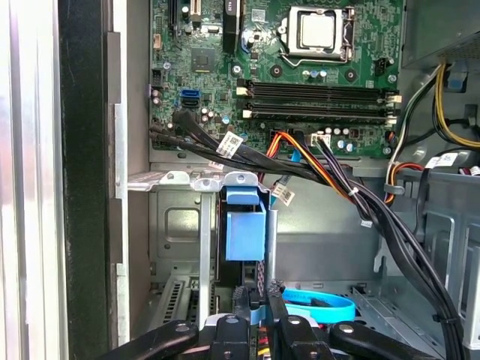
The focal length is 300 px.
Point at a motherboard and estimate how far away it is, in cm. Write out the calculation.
Pixel: (262, 67)
Edge pixels: (151, 76), (397, 78)
Apparent size = √((397 - 151)² + (78 - 76)²) = 246 px
Physical size ≈ 24.1 cm
Depth = focal length × physical size / apparent size = 300 × 24.1 / 246 = 29.4 cm
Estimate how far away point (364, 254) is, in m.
0.333
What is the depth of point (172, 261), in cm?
31.1
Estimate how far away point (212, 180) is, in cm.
15.4
